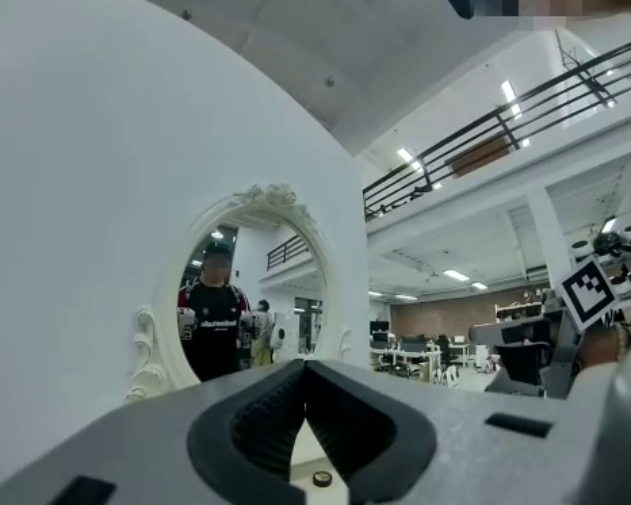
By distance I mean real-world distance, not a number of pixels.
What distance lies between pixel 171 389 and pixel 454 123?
5.50m

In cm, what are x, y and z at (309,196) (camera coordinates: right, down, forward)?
(-2.1, -20.9, 75.6)

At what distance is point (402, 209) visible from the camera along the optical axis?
2.91m

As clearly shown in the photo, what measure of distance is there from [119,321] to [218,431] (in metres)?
0.48

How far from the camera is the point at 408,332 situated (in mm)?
5971

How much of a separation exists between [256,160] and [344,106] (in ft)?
13.97

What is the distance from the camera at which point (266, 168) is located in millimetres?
661

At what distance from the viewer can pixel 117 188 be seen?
0.37 metres

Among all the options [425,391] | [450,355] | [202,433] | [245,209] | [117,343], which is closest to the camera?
[202,433]

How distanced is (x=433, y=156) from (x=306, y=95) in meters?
2.72

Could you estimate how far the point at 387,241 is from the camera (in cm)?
317.3

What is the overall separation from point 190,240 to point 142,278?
14.4 centimetres

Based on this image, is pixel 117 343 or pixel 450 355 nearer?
pixel 117 343

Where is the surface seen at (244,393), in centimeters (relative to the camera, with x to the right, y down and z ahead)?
(-2.8, 5.7, 6.8)

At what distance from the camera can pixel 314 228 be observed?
685 mm

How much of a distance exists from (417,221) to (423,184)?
0.84 m

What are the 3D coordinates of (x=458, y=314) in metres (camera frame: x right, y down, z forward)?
(4.720, 1.983, 5.863)

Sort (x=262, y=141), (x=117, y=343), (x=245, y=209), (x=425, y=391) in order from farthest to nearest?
(x=262, y=141)
(x=245, y=209)
(x=117, y=343)
(x=425, y=391)

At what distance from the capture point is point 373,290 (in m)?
5.47

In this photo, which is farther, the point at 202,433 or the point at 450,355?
the point at 450,355

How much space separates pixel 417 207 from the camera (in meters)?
2.70

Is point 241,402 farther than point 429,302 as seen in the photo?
No

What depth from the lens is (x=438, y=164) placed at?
286.4 centimetres
